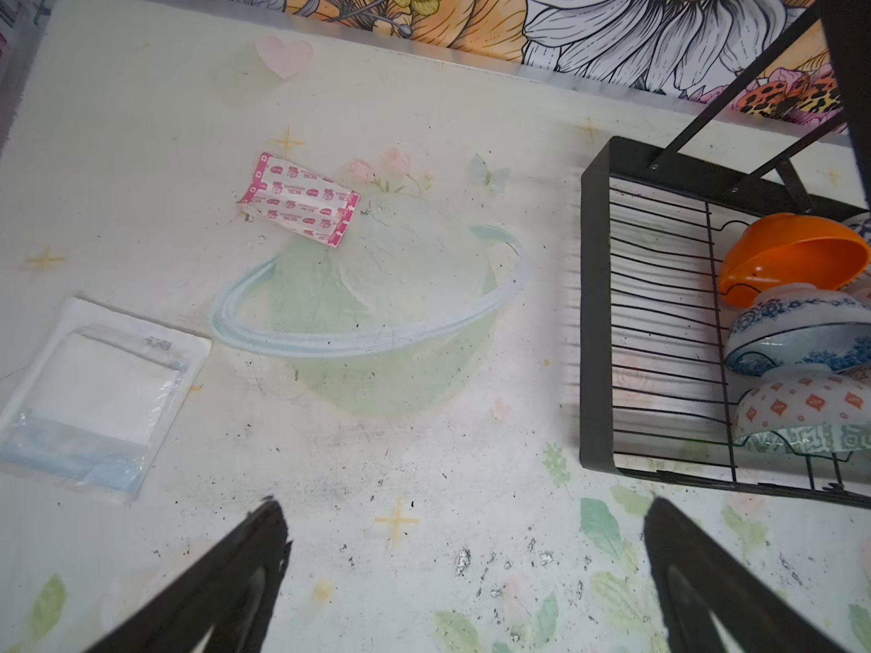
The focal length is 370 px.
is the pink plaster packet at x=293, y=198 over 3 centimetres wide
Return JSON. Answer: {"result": true}
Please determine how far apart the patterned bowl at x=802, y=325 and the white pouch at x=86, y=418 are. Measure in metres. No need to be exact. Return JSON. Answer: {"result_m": 0.55}
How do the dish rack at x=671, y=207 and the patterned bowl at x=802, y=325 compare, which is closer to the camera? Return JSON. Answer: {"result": "patterned bowl"}
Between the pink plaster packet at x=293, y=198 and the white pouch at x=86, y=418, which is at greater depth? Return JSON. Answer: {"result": "pink plaster packet"}
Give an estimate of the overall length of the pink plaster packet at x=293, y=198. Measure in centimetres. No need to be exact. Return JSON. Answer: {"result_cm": 9}
